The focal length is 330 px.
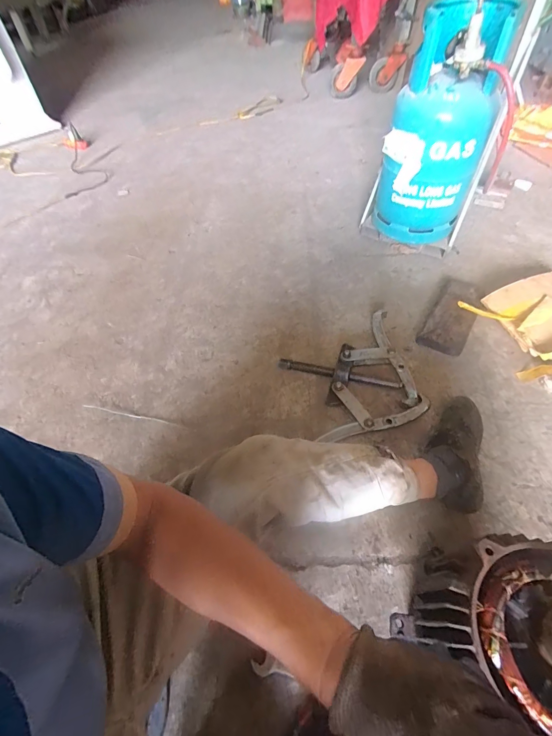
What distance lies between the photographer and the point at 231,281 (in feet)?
4.006

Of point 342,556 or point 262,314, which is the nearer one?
point 342,556

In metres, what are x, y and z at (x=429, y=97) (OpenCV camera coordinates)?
(0.415, -0.732, 0.891)

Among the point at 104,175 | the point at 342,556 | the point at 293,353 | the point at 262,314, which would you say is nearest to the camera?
the point at 342,556

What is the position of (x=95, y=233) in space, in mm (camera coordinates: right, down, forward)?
(-815, -607, 1487)

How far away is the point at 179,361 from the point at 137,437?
252mm

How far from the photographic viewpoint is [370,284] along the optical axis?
1.149 metres

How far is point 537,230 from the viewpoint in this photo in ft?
4.189

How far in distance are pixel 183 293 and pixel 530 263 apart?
1241mm

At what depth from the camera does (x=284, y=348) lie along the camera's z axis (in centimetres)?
98.7

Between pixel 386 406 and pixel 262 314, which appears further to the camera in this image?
pixel 262 314

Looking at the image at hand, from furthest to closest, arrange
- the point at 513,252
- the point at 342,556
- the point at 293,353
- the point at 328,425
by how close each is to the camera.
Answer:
1. the point at 513,252
2. the point at 293,353
3. the point at 328,425
4. the point at 342,556

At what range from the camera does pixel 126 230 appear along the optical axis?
1.542 metres

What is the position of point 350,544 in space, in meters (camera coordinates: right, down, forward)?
(0.149, 0.354, 0.662)

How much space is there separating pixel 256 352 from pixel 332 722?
0.827 meters

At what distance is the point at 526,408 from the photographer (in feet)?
2.716

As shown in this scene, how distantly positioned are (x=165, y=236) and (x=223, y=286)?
44.8 centimetres

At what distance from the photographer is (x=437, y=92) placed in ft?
2.881

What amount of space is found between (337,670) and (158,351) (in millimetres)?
930

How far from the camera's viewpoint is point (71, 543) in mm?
257

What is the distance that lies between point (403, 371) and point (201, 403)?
544 mm

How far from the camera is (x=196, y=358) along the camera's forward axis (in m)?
1.002
